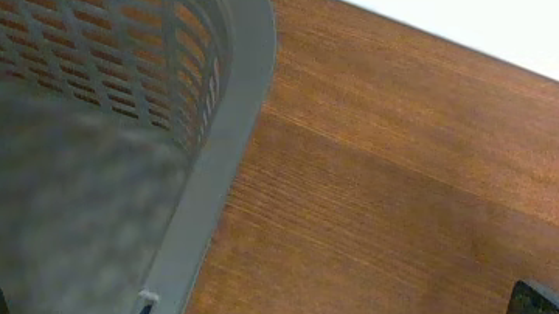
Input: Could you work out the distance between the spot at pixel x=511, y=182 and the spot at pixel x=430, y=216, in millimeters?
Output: 91mm.
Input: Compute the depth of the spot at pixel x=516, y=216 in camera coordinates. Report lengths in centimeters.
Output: 49.1cm.
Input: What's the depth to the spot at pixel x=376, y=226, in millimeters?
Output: 476mm.
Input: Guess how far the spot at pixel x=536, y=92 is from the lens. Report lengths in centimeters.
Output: 52.7cm.
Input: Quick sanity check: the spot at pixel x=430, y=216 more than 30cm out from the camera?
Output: Yes.
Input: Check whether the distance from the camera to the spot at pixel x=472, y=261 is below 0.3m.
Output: No.
